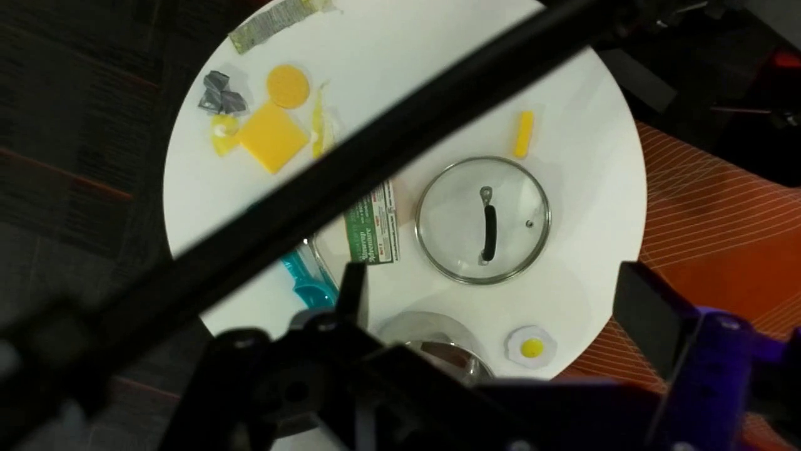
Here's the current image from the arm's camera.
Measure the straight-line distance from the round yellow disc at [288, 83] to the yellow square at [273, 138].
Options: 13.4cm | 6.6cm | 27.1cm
6.6cm
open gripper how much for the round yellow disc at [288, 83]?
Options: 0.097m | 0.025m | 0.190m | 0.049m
0.049m
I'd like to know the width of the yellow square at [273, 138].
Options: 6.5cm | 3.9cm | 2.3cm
6.5cm
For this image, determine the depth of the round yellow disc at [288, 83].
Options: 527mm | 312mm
527mm
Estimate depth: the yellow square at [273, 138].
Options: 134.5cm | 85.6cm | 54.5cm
54.5cm
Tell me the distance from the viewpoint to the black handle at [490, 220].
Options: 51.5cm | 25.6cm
51.5cm
